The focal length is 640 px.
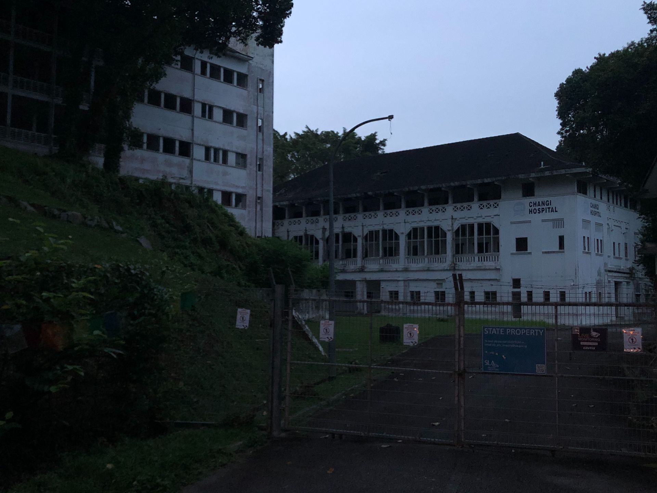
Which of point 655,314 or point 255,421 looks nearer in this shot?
point 655,314

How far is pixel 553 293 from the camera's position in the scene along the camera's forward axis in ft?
140

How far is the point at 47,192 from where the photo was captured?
74.6ft

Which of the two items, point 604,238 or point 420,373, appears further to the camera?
point 604,238

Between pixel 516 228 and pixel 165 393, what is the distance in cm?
4038

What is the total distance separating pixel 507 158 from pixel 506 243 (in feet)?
23.7

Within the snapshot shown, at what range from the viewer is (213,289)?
10742mm

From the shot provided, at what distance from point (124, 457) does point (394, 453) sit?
11.7 feet

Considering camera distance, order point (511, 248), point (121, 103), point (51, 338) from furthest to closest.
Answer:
point (511, 248), point (121, 103), point (51, 338)

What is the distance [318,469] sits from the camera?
8258mm

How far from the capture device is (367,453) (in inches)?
354

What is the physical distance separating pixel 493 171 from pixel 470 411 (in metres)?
38.8

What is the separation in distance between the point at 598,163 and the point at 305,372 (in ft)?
84.2

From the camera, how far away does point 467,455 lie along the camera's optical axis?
8.79 metres

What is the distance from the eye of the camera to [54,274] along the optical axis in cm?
787

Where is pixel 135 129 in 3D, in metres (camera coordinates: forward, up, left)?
(35.62, 6.44, 10.66)

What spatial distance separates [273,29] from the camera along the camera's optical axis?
36.1 m

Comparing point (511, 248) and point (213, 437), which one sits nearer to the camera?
point (213, 437)

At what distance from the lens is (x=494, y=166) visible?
49.0 m

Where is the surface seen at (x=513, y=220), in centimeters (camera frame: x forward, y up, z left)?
(4684, 188, -1342)

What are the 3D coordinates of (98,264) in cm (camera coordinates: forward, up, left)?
(1034, -28, 370)

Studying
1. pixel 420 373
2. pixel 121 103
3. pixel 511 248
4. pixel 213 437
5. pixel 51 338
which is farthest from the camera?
pixel 511 248

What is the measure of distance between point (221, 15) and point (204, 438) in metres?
27.8
